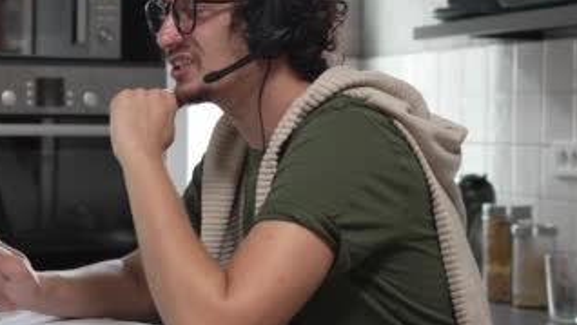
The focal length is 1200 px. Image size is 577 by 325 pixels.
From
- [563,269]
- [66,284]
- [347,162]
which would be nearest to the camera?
[347,162]

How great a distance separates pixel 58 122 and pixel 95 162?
0.53 ft

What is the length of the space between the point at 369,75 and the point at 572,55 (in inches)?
56.2

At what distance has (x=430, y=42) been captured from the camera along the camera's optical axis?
347cm

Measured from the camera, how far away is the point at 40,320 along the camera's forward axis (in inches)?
63.2

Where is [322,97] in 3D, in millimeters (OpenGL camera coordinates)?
(40, 79, -1459)

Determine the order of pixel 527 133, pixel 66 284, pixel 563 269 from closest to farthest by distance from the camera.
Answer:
pixel 66 284 → pixel 563 269 → pixel 527 133

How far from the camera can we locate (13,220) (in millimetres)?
3304

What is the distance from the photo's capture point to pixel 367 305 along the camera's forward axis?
4.74 ft

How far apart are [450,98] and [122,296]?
1.83 m

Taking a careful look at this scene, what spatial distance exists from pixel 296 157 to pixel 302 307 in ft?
0.57

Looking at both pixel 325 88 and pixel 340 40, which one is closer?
pixel 325 88

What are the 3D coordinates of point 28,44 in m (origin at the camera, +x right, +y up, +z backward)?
(-0.72, 0.33, -3.30)

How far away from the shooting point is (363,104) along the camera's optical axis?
4.74 feet

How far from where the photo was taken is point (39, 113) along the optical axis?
328 centimetres

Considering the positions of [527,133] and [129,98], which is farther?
[527,133]

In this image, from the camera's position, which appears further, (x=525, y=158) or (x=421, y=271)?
(x=525, y=158)

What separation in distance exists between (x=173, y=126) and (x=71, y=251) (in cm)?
190

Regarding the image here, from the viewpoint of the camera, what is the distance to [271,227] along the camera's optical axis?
1.32 meters

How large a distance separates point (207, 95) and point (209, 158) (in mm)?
117

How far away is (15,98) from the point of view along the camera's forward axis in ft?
10.6

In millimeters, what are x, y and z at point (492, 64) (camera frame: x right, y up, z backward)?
(524, 252, -3128)

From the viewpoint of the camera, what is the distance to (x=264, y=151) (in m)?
1.65
